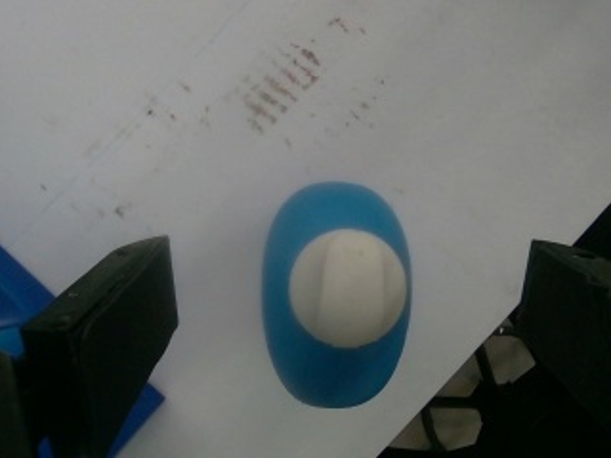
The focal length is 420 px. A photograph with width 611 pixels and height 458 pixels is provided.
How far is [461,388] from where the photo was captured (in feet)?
2.823

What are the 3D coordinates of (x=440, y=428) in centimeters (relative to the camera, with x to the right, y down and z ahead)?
(28.0, 41.6, 85.9)

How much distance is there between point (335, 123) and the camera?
0.306 m

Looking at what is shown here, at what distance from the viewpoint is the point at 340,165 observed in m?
0.306

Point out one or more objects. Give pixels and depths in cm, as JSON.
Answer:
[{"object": "single white cap", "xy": [348, 287], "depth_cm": 10.6}]

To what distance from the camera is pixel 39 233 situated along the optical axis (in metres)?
0.297

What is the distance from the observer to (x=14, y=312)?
0.802 feet

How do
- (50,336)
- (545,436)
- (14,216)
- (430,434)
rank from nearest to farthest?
(50,336) < (14,216) < (545,436) < (430,434)

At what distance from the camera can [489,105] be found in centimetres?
31.1

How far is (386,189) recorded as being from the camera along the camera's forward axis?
1.003ft

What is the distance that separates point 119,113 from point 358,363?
262 mm

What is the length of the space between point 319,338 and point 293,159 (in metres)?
0.207

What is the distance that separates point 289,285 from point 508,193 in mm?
250

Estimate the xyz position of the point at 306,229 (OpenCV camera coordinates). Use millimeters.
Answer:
(0, 0, 125)

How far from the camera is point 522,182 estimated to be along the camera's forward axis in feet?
1.016

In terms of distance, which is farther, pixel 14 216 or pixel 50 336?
pixel 14 216

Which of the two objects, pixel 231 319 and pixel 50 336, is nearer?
pixel 50 336

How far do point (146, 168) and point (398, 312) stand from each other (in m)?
0.244
